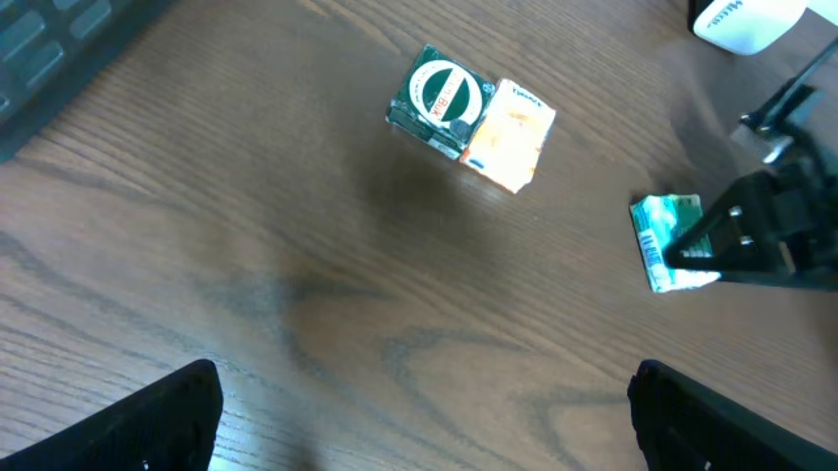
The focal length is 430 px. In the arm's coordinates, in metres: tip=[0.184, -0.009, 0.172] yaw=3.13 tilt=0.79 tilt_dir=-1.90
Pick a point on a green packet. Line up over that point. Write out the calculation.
Green packet: at (440, 102)
Where the gripper would land: (332, 369)
Gap right in the picture ≈ 0.062 m
Gap up in the picture ≈ 0.184 m
Picture right, in the arm's axes = (cos(yaw), sin(yaw)) = (cos(3.13), sin(3.13)) = (-1.000, 0.012)
Picture up, in the arm's axes = (-sin(yaw), cos(yaw)) = (-0.012, -1.000)
Move = gap right · picture right + gap up · picture up = 0.062 · (-1.000, 0.012) + 0.184 · (-0.012, -1.000) = (-0.064, -0.183) m
Target = tip + move = (0.184, -0.009) + (-0.064, -0.183) = (0.120, -0.192) m
Length of the move = √((-0.064)² + (-0.183)²) = 0.194 m
Lined up before the move (within 0.02 m)? 0.194 ≥ 0.02, so no
